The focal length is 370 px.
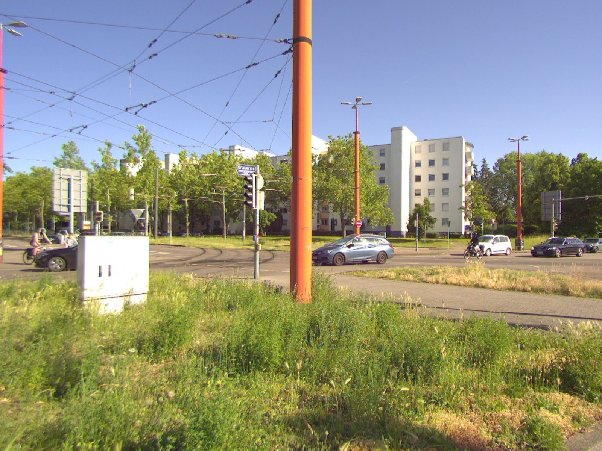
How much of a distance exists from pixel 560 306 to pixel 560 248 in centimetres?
2378

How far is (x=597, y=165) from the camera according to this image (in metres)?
54.9

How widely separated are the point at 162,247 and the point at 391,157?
4905 centimetres

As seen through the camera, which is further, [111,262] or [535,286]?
[535,286]

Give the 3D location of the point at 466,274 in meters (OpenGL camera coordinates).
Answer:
(5.22, -1.47, -11.38)

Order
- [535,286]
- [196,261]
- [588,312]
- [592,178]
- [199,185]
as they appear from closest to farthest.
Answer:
1. [588,312]
2. [535,286]
3. [196,261]
4. [592,178]
5. [199,185]

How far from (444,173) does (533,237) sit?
921 inches

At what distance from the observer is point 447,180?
6906 centimetres

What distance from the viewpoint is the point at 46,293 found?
6964 mm

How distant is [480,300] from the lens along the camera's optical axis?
808 centimetres

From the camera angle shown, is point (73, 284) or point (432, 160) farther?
point (432, 160)

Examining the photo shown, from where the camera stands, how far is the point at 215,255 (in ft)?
84.2

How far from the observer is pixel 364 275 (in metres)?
12.8

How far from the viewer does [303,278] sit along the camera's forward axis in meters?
7.63

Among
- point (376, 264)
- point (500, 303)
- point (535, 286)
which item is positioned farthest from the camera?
point (376, 264)

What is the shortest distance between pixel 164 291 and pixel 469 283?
8372 mm

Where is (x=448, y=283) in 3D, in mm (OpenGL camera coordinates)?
(4425, -1660, -10845)

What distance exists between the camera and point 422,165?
234 feet

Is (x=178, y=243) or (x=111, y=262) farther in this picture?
(x=178, y=243)

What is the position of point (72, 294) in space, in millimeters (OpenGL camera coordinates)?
(-4016, -1164, -6767)

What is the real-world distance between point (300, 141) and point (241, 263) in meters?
12.2

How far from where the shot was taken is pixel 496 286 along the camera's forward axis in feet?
33.5

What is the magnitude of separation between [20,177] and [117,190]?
14.5m
